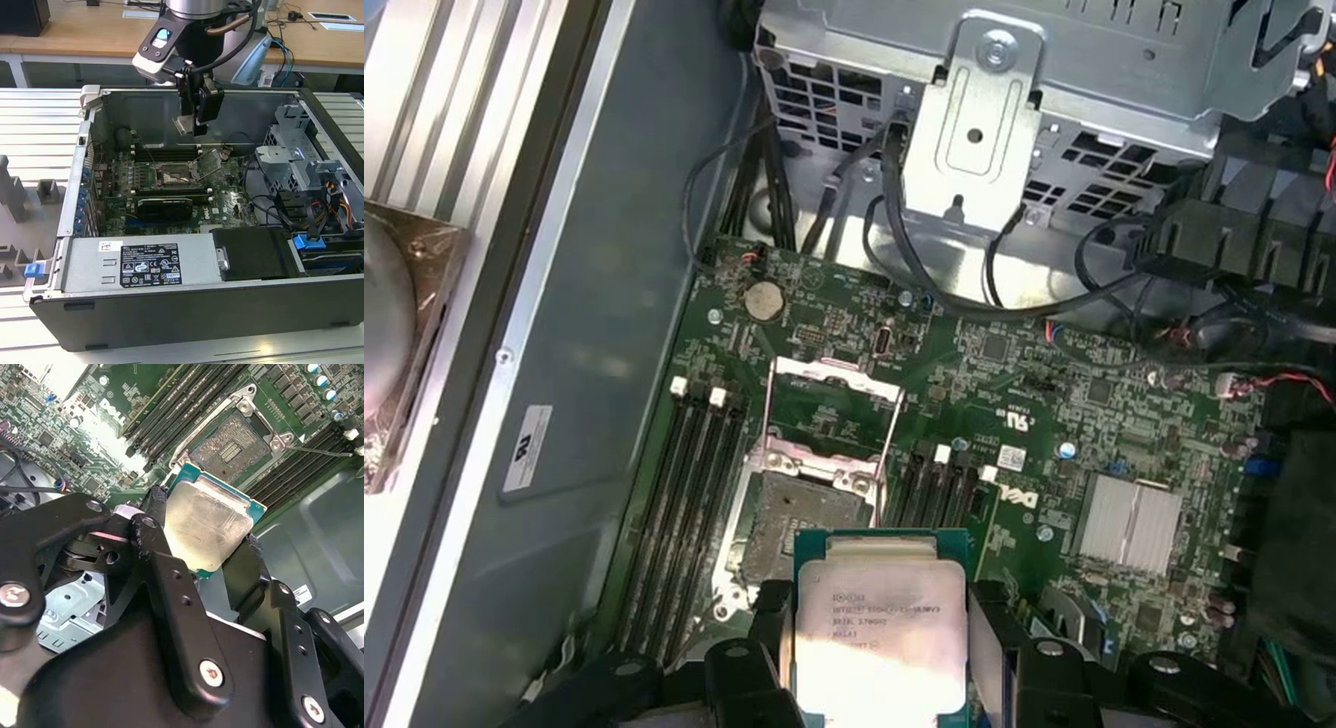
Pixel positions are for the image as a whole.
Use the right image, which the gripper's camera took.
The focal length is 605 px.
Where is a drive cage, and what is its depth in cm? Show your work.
Position in the image: (1002, 108)
Opposite edges: (777, 116), (1260, 116)
Apparent span = 1260 − 777 = 483 px
True span ≈ 20.9 cm
Depth = focal length × true span ÷ apparent span = 605 × 20.9 ÷ 483 = 26.2 cm
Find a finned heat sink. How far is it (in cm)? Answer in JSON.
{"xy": [1131, 524], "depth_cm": 29.7}
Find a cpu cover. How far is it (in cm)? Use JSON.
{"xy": [817, 374], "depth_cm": 27.1}
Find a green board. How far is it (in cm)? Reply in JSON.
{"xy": [1047, 393], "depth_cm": 31.2}
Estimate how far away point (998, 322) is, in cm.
31.5
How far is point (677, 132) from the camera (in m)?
0.248
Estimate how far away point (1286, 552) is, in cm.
26.5
